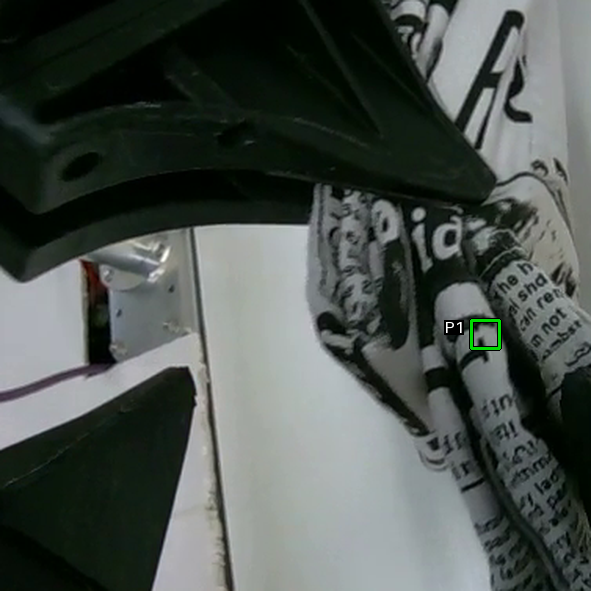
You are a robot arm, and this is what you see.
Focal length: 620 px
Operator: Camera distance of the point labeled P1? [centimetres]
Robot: 14.1 centimeters
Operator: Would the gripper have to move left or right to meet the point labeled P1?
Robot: Right
